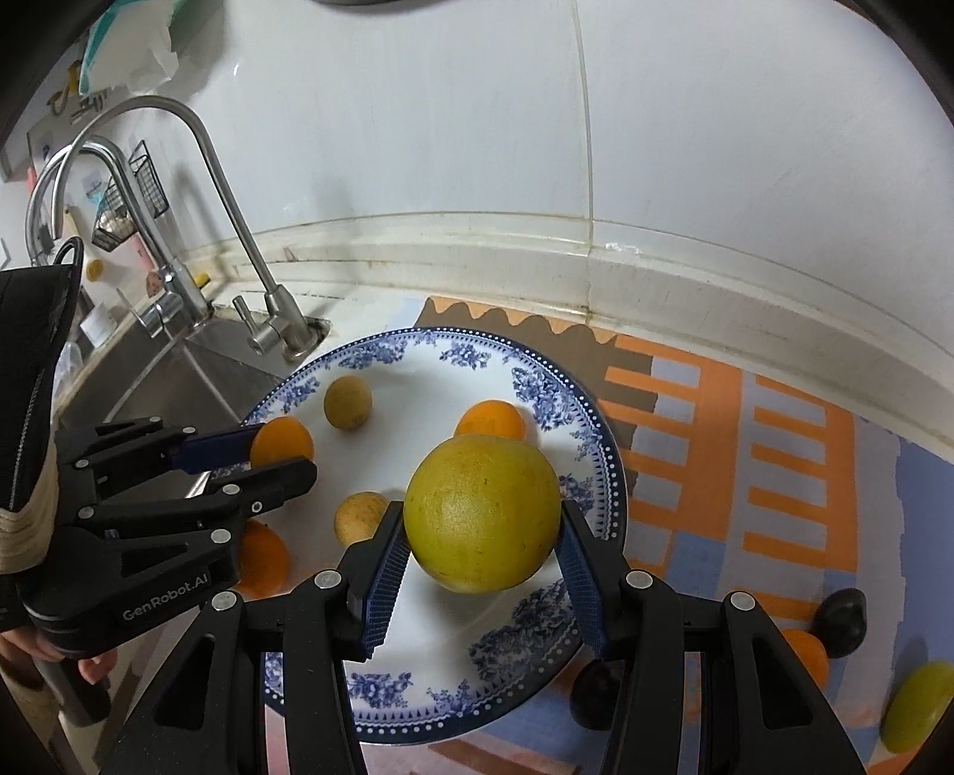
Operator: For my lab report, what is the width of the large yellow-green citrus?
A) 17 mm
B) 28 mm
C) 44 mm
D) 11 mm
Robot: C)
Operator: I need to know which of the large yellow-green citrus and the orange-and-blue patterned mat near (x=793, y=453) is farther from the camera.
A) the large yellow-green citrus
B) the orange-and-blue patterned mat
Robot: B)
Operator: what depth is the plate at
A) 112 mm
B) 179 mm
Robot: B)
